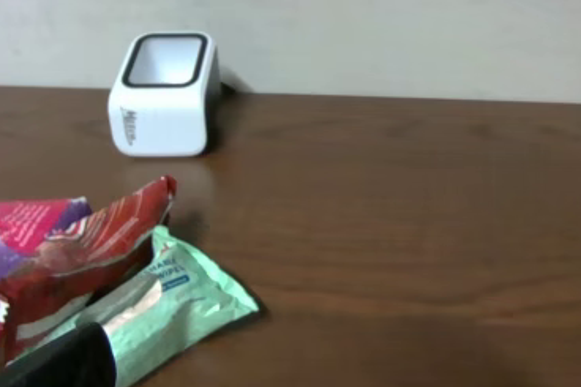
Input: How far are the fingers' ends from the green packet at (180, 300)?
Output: ~206 mm.
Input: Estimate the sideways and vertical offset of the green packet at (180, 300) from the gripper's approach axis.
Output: Left 96 mm, down 105 mm.
